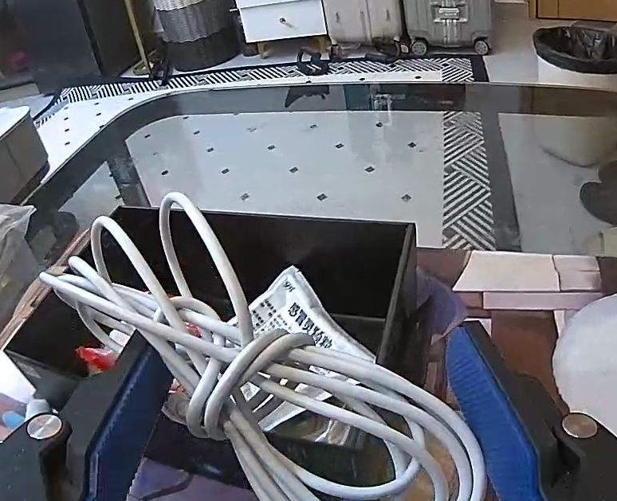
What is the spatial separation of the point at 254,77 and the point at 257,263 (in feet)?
5.534

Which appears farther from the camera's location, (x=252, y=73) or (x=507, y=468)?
(x=252, y=73)

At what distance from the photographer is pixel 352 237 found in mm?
245

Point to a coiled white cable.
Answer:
(288, 373)

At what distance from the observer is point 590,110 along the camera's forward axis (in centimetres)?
46.3

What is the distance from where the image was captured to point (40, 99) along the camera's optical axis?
218.8 centimetres

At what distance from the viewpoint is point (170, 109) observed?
607 millimetres

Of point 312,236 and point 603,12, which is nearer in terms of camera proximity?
point 312,236

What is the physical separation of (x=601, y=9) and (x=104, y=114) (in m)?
2.321

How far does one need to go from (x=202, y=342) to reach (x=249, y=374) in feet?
0.046

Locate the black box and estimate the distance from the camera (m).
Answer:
(351, 245), 0.248 m

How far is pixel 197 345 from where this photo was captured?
11.0 centimetres

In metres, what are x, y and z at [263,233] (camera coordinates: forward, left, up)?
(0.261, 0.024, 0.009)

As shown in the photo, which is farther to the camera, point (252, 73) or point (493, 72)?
point (252, 73)

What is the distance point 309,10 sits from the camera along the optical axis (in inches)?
68.92

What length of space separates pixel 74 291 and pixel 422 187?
0.322 meters

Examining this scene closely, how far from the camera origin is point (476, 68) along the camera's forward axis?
1584mm

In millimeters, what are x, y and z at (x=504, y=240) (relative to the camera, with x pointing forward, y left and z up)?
(324, -137, 5)

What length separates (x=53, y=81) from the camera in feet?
7.152
